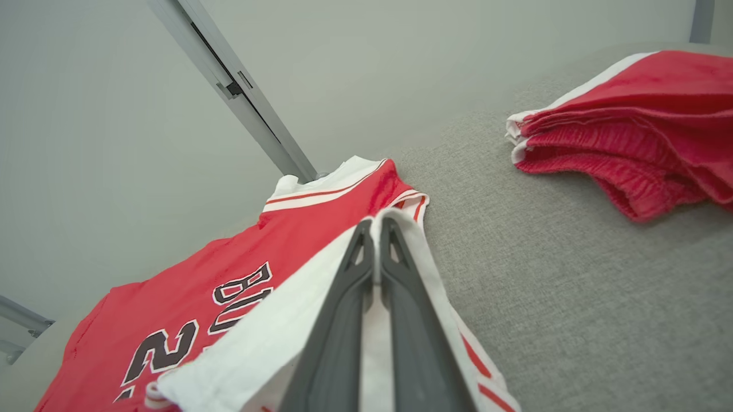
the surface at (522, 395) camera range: 11.8 centimeters
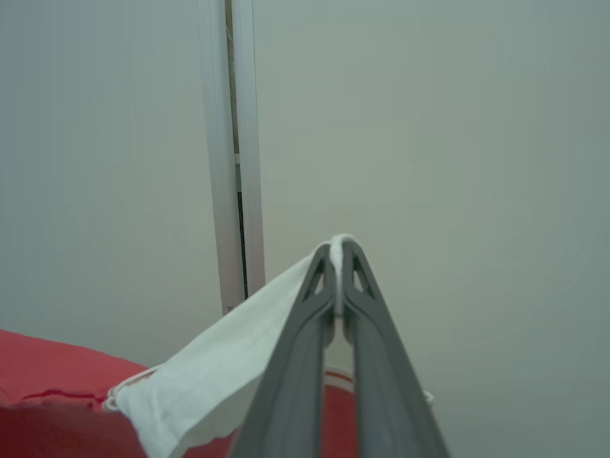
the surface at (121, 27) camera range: 49.3 centimeters
